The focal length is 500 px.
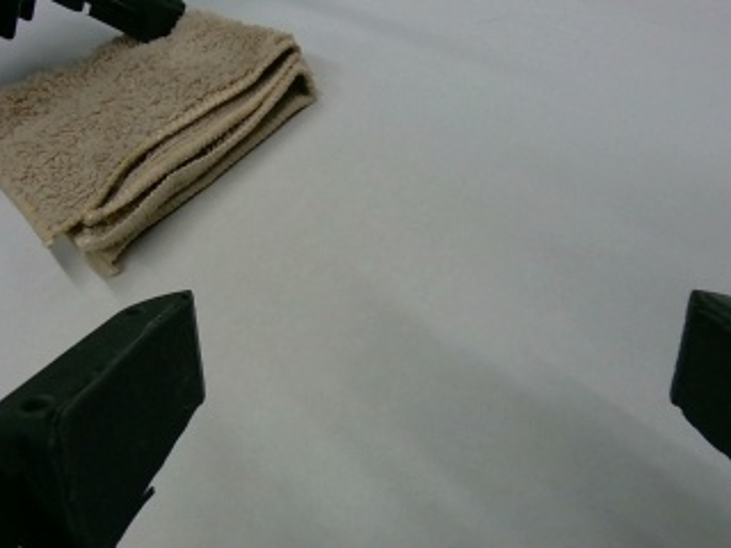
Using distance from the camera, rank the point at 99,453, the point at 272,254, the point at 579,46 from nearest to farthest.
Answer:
the point at 99,453 → the point at 272,254 → the point at 579,46

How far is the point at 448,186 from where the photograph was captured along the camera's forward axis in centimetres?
17.8

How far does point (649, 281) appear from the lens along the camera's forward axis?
140 mm

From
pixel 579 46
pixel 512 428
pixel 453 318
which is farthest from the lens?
pixel 579 46

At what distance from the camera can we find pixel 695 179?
155 millimetres

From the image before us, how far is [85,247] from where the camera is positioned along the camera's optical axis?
0.597 ft

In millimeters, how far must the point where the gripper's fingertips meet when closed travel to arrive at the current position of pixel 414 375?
36

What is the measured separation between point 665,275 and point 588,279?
2.2 centimetres

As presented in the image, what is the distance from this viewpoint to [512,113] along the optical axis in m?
0.190

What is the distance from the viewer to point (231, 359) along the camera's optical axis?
15.8 centimetres

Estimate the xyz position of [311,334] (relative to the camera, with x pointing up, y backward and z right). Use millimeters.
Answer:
(-19, -157, -17)

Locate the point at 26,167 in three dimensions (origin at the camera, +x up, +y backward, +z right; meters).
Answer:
(0.044, -0.210, -0.140)

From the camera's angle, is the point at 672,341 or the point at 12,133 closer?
the point at 672,341

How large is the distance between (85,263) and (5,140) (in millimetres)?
86

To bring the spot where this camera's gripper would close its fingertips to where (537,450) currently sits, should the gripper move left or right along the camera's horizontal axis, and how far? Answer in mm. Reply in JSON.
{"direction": "right", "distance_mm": 29}

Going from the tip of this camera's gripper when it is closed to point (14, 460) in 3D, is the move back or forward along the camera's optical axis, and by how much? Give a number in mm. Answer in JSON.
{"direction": "back", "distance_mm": 53}

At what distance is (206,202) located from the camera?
202mm

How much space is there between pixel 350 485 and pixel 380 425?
0.67 inches

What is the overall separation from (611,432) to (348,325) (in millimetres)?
79

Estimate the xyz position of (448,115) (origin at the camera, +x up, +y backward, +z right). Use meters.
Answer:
(0.064, -0.198, 0.034)

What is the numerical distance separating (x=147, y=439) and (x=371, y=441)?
0.236 feet

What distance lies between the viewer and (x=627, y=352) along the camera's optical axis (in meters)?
0.130

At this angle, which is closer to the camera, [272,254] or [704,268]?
[704,268]

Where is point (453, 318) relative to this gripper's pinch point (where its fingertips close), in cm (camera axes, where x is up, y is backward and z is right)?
(-0.5, -3.6, 1.2)

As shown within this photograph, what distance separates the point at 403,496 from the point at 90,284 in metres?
0.142

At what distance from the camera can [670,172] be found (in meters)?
0.158

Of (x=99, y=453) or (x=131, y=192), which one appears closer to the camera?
(x=99, y=453)
